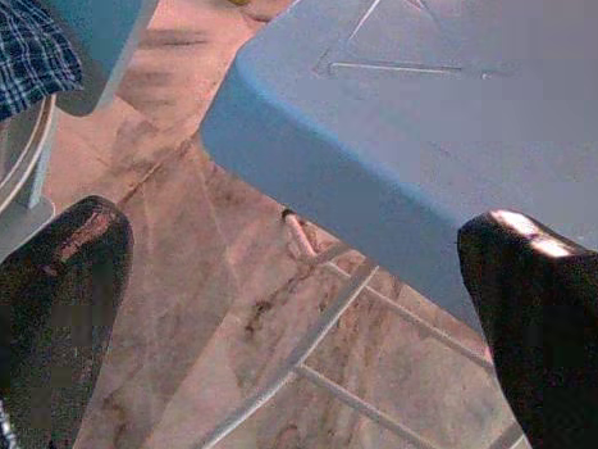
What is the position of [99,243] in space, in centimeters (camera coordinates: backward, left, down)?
(-8.1, 3.2, 0.3)

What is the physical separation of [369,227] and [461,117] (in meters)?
0.065

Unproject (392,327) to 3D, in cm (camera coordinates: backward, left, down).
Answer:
(-118.9, -20.5, 22.8)

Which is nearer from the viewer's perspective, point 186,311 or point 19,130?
point 19,130

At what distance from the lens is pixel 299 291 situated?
1.129 meters

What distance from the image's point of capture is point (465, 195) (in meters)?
0.188

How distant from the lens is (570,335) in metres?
0.075

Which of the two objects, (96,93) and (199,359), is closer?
(96,93)

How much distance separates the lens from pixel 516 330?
87 millimetres

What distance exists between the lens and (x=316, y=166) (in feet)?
0.618

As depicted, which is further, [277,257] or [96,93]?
[277,257]

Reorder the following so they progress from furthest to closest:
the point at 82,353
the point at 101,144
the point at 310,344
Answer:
the point at 101,144 → the point at 310,344 → the point at 82,353

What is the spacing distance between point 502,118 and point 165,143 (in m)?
1.050

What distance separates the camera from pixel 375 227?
19.7 centimetres

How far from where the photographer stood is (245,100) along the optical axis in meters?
0.181

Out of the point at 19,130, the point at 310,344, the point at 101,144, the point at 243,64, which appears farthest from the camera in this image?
the point at 101,144

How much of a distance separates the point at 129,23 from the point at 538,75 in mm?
335

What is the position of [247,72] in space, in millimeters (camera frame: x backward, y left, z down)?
(-176, 18, -53)

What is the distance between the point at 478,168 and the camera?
202 mm

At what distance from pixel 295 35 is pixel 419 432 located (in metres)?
1.016

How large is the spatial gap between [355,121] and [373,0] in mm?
96

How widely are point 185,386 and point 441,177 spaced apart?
2.677ft

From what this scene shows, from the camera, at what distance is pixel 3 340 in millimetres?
59
